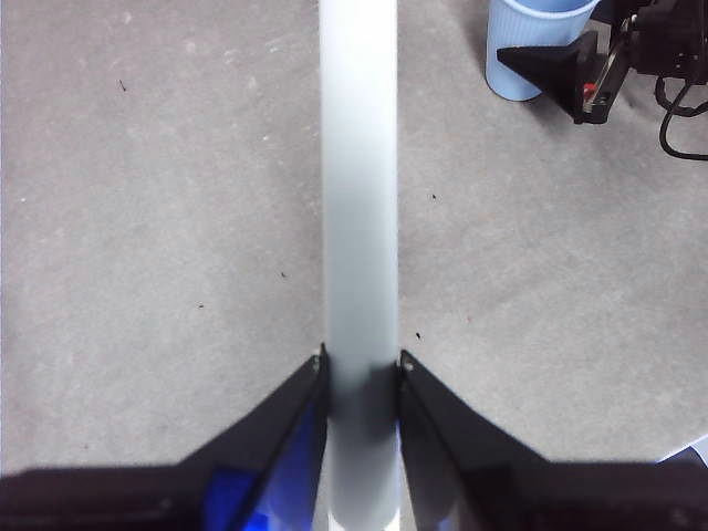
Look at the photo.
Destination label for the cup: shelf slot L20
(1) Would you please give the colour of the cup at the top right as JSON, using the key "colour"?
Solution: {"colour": "light blue"}
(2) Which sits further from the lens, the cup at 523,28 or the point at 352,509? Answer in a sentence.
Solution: My answer is the cup at 523,28.
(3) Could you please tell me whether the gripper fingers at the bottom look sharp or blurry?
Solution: The gripper fingers at the bottom look blurry.
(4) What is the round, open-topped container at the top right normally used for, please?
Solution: Holding drinks
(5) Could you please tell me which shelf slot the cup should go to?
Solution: Shelf slot L20
